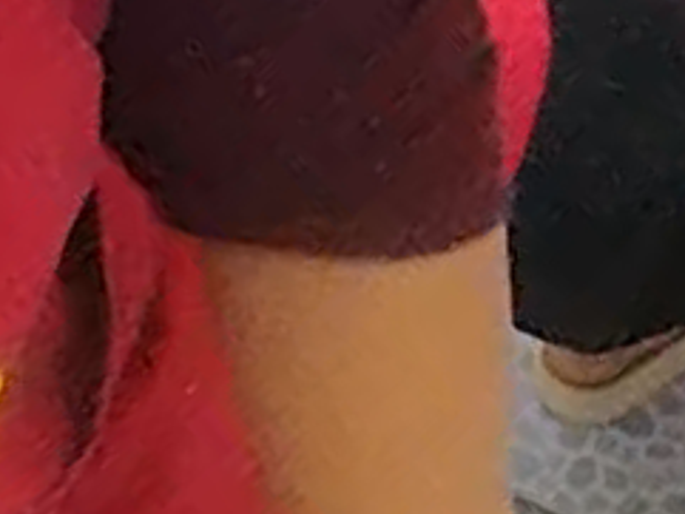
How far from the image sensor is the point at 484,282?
0.41 meters

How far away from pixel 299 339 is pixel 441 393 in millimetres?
38

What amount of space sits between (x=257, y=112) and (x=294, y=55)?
15 millimetres

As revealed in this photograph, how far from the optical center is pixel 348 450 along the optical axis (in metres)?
0.42

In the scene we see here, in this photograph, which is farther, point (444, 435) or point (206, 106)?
point (444, 435)

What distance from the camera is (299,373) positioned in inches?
16.55

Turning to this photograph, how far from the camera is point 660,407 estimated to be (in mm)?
1142

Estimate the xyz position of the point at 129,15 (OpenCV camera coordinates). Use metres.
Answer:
(-0.043, -0.050, 0.348)

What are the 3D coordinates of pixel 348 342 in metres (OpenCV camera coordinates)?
(0.002, 0.021, 0.416)

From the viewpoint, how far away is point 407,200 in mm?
353

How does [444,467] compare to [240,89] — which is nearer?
[240,89]

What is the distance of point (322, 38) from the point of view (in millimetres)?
346

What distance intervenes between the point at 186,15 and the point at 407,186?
0.191ft

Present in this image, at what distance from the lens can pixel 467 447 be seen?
1.377ft

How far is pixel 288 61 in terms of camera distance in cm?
34.8

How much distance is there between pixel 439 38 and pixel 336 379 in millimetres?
111

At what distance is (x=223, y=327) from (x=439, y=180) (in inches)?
3.65

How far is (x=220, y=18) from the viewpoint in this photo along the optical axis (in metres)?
0.35

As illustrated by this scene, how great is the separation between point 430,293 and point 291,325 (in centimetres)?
3.6

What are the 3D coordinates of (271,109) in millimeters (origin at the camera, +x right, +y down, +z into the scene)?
(-15, -31, 352)
